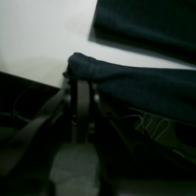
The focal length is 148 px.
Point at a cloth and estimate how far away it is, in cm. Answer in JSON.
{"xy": [172, 87], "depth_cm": 15.9}
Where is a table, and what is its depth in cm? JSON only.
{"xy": [23, 35], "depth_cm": 17.3}
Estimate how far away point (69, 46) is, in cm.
17.3
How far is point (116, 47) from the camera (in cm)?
17.3
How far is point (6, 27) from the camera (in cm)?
17.3
